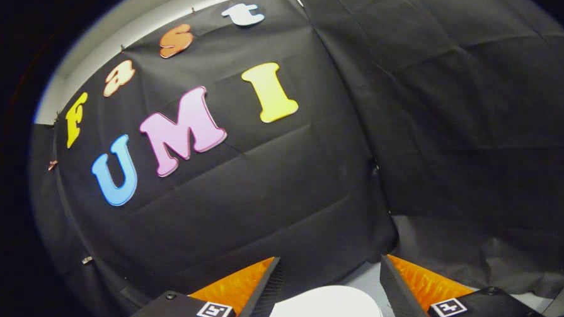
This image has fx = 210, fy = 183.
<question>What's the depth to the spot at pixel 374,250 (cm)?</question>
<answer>84.0</answer>
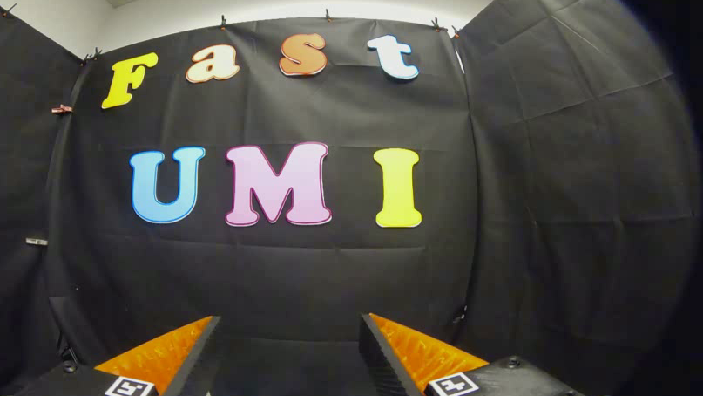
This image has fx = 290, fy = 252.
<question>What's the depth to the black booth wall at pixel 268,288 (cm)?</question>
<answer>81.8</answer>
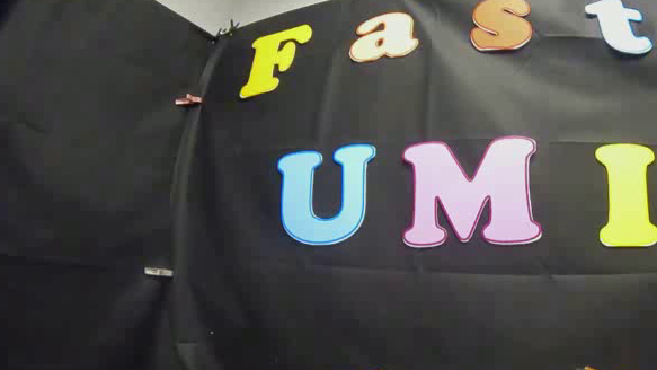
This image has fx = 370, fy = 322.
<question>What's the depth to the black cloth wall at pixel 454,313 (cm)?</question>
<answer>78.4</answer>
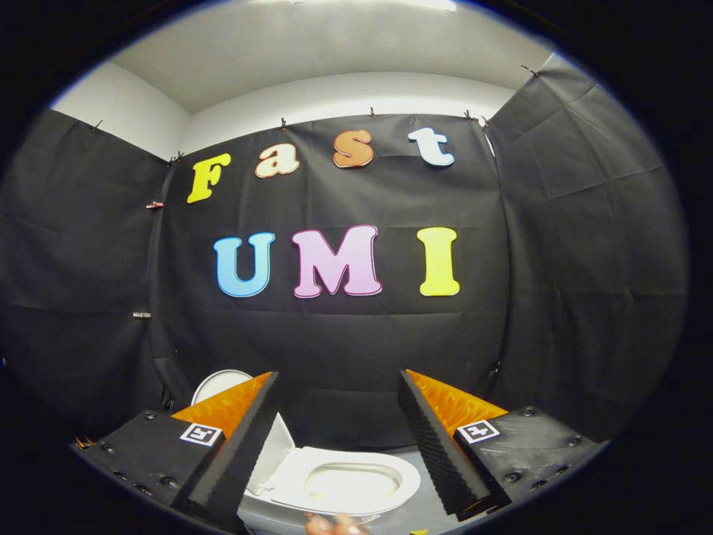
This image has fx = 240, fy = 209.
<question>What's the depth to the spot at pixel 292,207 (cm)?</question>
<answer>101.2</answer>
